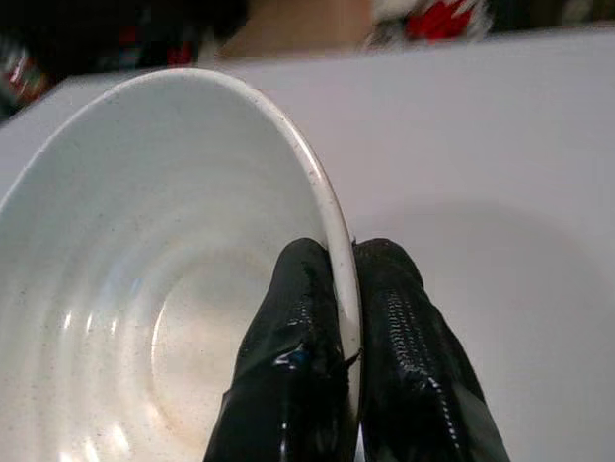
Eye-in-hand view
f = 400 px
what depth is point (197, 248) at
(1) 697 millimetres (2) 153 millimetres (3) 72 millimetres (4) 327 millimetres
(2) 153 millimetres
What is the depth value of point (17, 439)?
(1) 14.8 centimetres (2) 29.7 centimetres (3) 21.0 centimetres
(1) 14.8 centimetres
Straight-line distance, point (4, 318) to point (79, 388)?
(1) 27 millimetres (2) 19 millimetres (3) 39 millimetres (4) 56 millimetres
(3) 39 millimetres
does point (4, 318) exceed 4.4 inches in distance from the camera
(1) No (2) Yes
(2) Yes
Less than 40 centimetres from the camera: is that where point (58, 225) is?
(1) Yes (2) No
(1) Yes
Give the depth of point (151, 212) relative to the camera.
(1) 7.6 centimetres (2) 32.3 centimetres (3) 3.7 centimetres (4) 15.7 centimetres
(4) 15.7 centimetres
